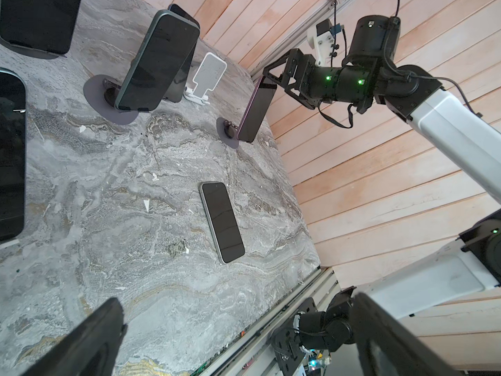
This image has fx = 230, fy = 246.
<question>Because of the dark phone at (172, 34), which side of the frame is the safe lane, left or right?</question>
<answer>Right</answer>
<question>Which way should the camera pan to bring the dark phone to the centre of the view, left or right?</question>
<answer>Left</answer>
